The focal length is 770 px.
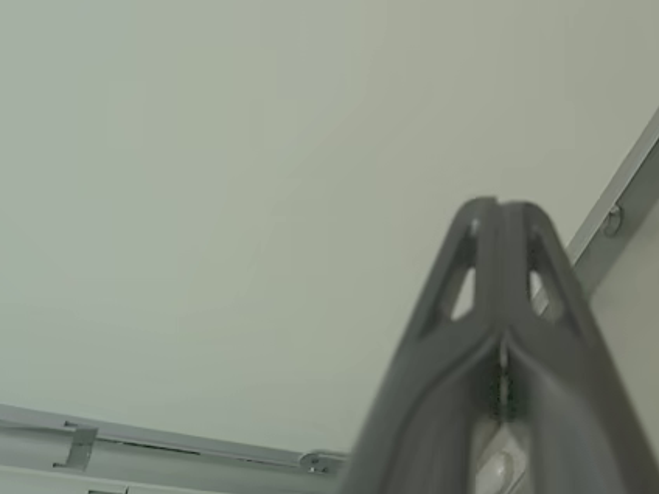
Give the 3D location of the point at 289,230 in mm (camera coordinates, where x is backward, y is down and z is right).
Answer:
(-774, -17, -36)

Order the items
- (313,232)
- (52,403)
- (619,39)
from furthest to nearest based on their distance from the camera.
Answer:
1. (52,403)
2. (313,232)
3. (619,39)

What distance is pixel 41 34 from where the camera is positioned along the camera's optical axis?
0.640 m

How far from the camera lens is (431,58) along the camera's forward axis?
0.659 metres

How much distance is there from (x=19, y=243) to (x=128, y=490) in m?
0.268

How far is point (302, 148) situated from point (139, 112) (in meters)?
0.142

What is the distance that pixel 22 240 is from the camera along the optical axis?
767 mm

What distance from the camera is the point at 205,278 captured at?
2.651ft

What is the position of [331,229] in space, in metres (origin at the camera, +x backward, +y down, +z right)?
(-0.772, -0.018, 0.005)

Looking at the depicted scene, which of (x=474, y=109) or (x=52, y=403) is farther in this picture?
(x=52, y=403)

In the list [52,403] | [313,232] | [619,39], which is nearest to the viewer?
[619,39]

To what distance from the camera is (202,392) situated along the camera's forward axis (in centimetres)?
90.8

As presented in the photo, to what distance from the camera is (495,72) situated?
0.666 meters

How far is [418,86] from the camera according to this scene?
67.5 cm

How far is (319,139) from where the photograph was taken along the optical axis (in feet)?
2.330

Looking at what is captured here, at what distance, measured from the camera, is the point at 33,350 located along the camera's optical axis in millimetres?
856

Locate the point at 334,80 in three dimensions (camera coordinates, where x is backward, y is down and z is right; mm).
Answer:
(-671, -147, 5)

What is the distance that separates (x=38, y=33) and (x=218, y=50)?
13.8cm

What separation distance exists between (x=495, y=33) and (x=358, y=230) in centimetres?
24.4

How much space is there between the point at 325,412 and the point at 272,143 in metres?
0.369

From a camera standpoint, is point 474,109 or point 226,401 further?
point 226,401

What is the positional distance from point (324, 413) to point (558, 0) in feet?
1.814

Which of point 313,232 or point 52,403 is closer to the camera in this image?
point 313,232
